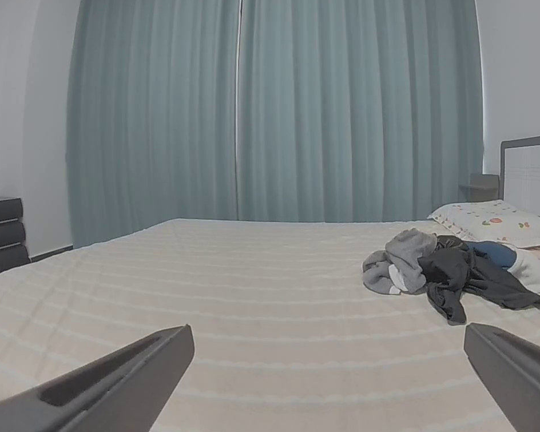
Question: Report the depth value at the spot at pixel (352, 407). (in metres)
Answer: Maybe 0.35 metres.

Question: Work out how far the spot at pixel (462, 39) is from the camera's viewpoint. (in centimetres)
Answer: 153 centimetres, roughly.

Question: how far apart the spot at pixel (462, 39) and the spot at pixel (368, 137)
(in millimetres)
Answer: Somewhere around 991 millimetres.

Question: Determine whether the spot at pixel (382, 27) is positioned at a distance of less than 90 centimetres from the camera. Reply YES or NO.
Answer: NO.

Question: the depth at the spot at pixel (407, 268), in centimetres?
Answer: It's about 68 centimetres away.

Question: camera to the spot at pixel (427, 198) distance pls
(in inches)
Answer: The spot at pixel (427, 198) sits about 71 inches away.

